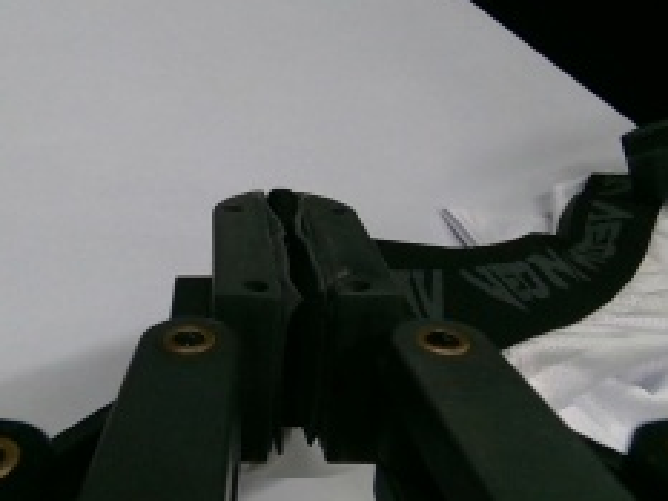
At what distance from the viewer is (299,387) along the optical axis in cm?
9.2

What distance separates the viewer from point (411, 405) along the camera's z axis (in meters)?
0.071

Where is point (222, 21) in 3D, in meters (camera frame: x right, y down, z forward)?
(-0.068, -0.139, 0.367)

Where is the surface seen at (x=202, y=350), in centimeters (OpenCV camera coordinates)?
(-1.5, 1.2, 7.2)

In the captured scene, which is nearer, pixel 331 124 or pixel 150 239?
pixel 150 239

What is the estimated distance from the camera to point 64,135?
9.90 inches

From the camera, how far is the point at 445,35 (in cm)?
47.9

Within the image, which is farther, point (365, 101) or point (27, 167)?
point (365, 101)

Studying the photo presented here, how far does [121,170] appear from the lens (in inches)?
9.90

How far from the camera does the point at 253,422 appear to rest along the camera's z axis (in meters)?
0.083

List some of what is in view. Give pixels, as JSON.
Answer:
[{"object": "band", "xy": [549, 281]}]

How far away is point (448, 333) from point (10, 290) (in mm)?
167

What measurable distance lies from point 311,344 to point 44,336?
135 millimetres

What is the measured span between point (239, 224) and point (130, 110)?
0.201 metres

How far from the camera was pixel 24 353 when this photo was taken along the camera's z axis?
18.3 centimetres

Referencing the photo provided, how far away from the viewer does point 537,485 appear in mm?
57

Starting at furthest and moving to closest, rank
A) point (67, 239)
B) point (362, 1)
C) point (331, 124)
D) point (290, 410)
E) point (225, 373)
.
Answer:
point (362, 1) > point (331, 124) > point (67, 239) > point (290, 410) > point (225, 373)

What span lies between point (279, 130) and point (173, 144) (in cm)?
6.1
